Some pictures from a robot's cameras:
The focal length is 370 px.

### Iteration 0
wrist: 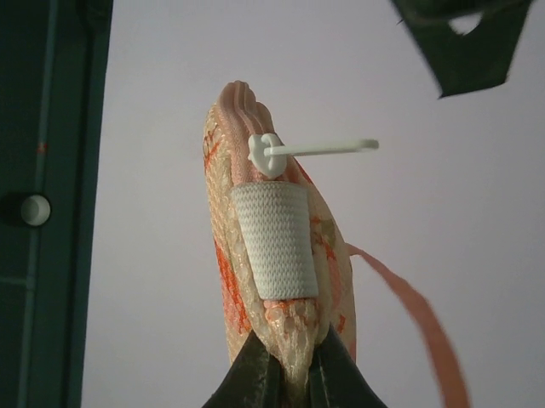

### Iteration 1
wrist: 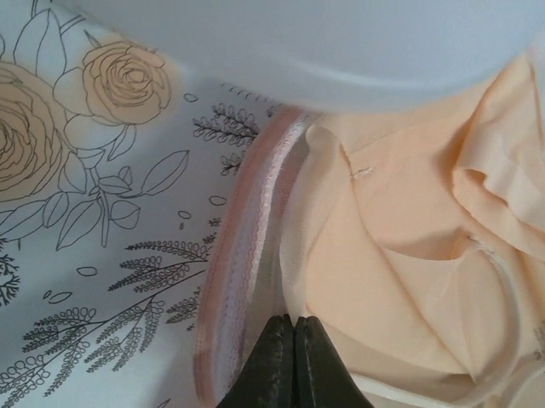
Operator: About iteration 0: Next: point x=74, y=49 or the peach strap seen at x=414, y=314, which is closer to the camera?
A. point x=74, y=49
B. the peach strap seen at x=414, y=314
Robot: B.
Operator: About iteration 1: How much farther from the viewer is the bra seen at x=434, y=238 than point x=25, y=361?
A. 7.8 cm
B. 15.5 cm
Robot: A.
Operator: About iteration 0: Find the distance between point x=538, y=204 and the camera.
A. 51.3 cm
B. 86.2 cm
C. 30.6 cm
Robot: A.
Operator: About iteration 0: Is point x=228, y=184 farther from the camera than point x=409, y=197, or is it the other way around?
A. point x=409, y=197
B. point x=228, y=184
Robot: A.
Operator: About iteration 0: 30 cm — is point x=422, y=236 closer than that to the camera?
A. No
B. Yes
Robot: A.
